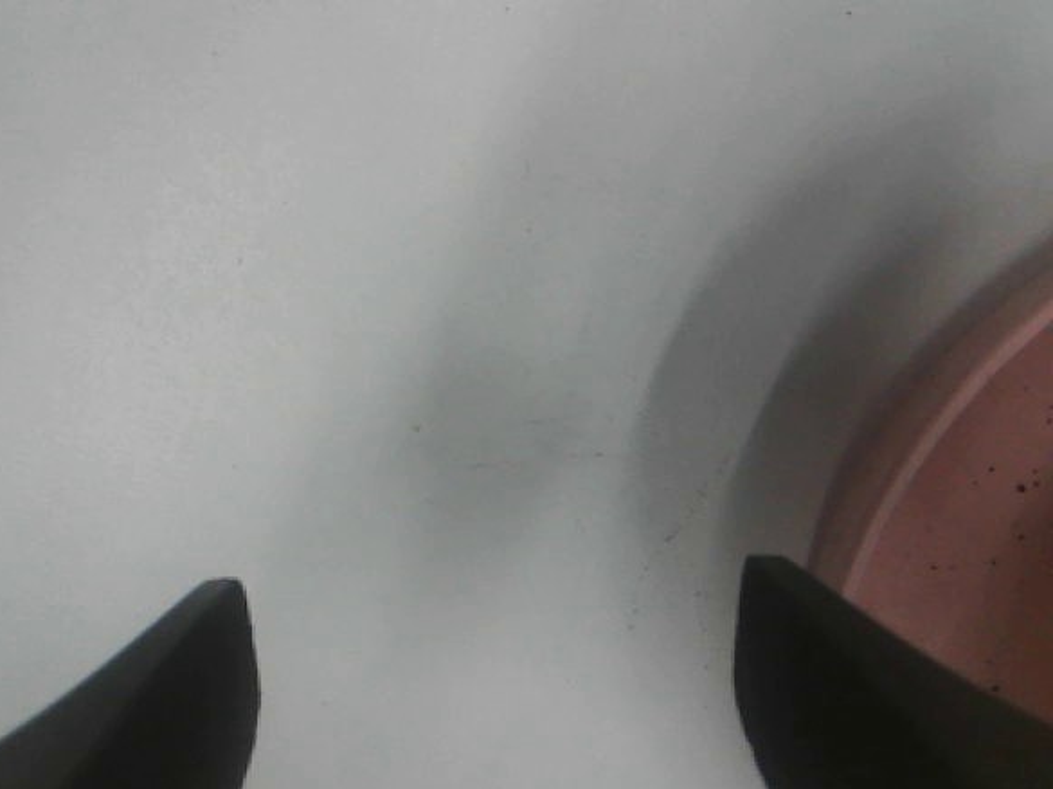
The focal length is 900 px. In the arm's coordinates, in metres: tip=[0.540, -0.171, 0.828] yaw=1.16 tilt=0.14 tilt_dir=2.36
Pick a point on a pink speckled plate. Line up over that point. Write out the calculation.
Pink speckled plate: at (935, 532)
Where the gripper would land: (476, 519)
Error right in the picture: about 0.090 m
Error up in the picture: about 0.000 m
Picture right, in the arm's axes = (cos(yaw), sin(yaw)) = (cos(1.16), sin(1.16)) = (0.399, 0.917)
Picture up, in the arm's axes = (-sin(yaw), cos(yaw)) = (-0.917, 0.399)
Move = error right * picture right + error up * picture up = 0.090 * (0.399, 0.917) + 0.000 * (-0.917, 0.399) = (0.036, 0.083) m
New position = tip + move = (0.540, -0.171) + (0.036, 0.083) = (0.576, -0.088) m
Length of the move = sqrt(0.036^2 + 0.083^2) = 0.090 m
Lined up already (within 0.02 m)? 0.090 >= 0.02, so no
